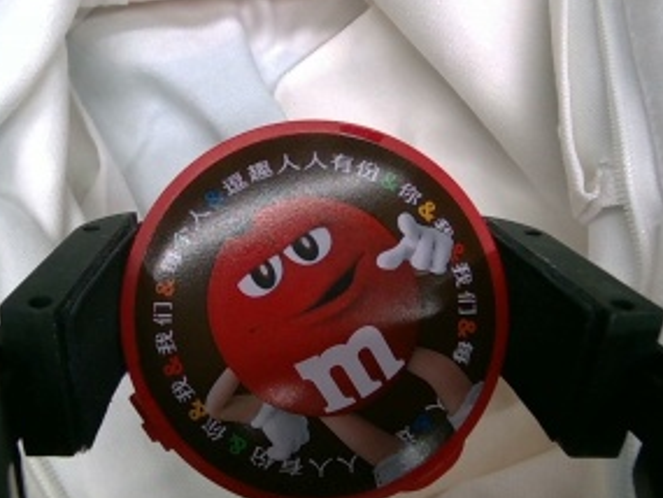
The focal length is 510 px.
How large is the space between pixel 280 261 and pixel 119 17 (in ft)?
0.55

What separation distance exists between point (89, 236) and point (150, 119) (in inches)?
5.20

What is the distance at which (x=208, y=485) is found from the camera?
13.9 cm

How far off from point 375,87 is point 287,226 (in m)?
0.14

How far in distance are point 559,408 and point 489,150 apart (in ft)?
0.47

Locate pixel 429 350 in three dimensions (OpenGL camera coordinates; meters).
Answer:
(0.015, -0.016, -0.083)

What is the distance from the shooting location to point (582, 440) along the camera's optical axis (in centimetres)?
7.9

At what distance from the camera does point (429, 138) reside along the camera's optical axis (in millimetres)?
210

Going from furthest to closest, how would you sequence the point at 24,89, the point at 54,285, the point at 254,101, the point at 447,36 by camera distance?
the point at 254,101
the point at 447,36
the point at 24,89
the point at 54,285

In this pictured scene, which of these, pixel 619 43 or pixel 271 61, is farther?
pixel 271 61

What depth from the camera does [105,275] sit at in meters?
0.08

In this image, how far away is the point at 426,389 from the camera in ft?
0.27

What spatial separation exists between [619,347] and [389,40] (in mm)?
164

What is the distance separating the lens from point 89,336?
71 millimetres

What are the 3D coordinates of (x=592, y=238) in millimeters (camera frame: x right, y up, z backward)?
(78, 3, -163)

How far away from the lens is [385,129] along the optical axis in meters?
0.21

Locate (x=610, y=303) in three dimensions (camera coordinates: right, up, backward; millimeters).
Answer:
(39, -8, -76)

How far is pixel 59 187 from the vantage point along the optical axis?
15.8 centimetres

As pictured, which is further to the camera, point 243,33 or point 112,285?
point 243,33

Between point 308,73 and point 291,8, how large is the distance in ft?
0.09

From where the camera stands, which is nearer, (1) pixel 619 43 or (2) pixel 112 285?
(2) pixel 112 285

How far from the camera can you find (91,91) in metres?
0.20

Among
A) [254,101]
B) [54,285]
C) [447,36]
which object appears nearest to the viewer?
[54,285]
